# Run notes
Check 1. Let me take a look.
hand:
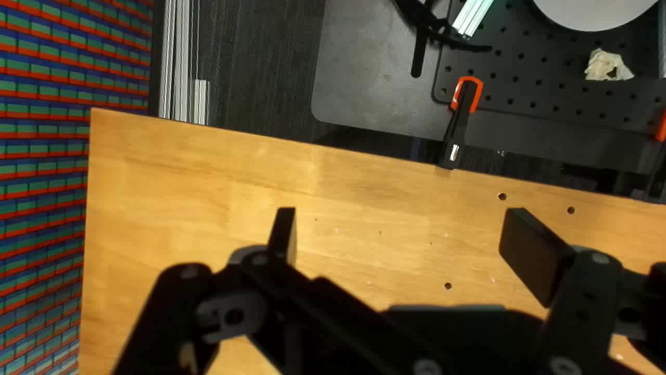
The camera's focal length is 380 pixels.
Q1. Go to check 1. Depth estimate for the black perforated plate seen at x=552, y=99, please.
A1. 0.440 meters.

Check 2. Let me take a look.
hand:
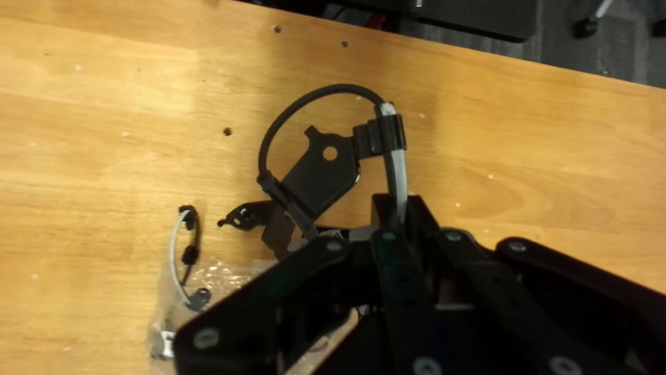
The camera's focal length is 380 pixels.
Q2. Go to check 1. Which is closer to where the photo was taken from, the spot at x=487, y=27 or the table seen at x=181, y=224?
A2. The spot at x=487, y=27.

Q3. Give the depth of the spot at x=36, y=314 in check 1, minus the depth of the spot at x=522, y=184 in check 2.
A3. 0.399 meters.

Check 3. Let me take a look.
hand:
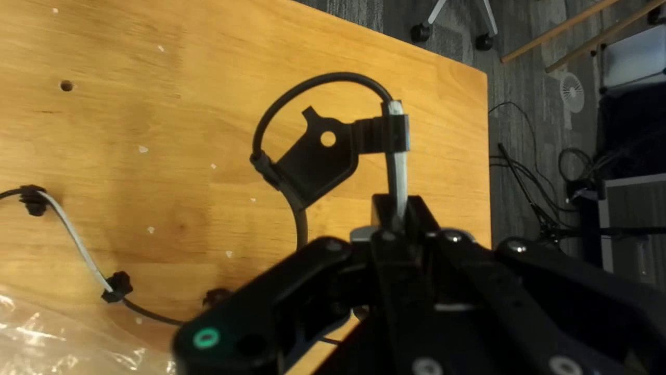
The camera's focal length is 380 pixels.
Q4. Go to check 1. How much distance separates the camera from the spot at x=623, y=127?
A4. 0.432 meters.

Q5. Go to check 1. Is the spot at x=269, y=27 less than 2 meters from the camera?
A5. Yes.

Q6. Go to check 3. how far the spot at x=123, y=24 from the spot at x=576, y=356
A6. 0.416 meters.

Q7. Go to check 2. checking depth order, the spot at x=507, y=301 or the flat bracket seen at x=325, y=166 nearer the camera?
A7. The spot at x=507, y=301.

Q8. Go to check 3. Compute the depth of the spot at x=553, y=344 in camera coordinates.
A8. 0.073 meters.

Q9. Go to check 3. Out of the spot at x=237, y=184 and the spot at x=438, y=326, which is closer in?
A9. The spot at x=438, y=326.

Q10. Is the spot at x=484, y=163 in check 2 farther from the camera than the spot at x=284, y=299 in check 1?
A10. Yes.

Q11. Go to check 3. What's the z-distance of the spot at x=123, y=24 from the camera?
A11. 0.355 meters.

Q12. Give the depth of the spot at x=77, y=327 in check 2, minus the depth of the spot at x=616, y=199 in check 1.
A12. -0.066 meters.

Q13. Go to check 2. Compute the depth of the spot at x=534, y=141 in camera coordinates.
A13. 0.503 meters.

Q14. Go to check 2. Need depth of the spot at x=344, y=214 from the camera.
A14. 0.443 meters.

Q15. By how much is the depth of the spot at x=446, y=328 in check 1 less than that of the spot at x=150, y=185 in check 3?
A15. 0.260 meters.

